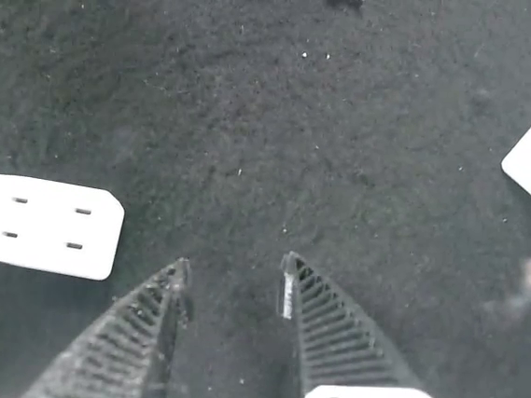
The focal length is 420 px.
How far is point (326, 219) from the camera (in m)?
0.168
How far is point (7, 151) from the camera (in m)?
0.164
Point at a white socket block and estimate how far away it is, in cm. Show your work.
Location: (37, 226)
Edge pixels: (20, 266), (36, 178)
Apparent size = sqrt((36 - 20)^2 + (266 - 178)^2) = 89 px
Real size: about 3.0 cm
Distance = focal length * real size / apparent size = 420 * 3.0 / 89 = 14.2 cm
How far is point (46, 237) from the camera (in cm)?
14.2
